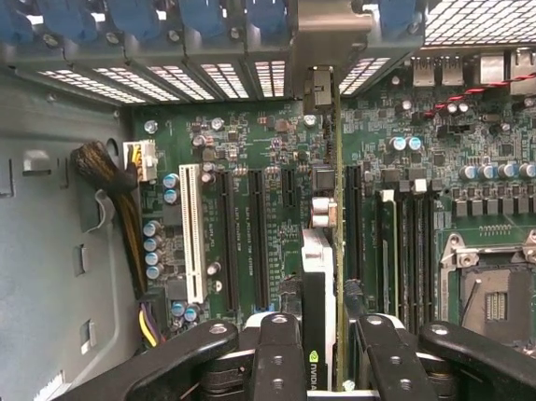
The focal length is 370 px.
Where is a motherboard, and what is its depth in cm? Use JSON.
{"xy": [251, 140], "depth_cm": 23.5}
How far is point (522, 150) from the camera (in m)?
0.24
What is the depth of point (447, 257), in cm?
24.2
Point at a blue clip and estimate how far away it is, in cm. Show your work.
Pixel: (201, 8)
Opposite edges: (181, 14), (219, 5)
Size in the image = √((219 - 181)² + (14 - 5)²) = 39 px
True size ≈ 1.2 cm
Distance = focal length · true size / size in the image = 370 · 1.2 / 39 = 11.4 cm
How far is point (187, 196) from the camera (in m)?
0.22
